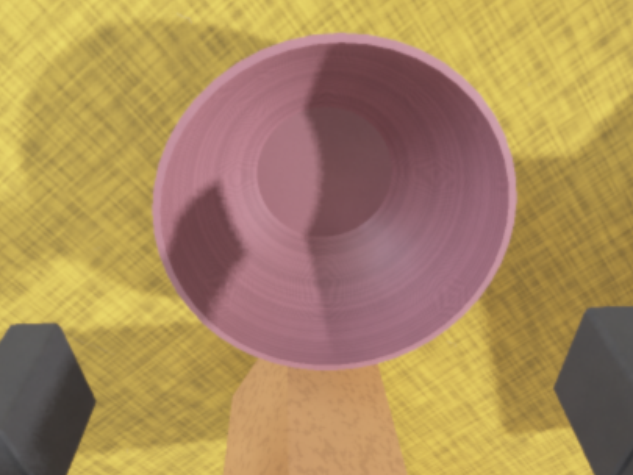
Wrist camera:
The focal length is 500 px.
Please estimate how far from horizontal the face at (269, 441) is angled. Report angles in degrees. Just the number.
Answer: 90
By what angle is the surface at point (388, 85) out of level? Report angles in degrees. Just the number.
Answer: 55
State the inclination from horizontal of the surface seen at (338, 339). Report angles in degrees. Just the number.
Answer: 79
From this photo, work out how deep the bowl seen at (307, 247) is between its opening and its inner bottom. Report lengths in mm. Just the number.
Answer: 44
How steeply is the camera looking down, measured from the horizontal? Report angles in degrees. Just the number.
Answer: 64
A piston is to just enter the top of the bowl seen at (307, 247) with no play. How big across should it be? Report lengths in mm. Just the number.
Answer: 93
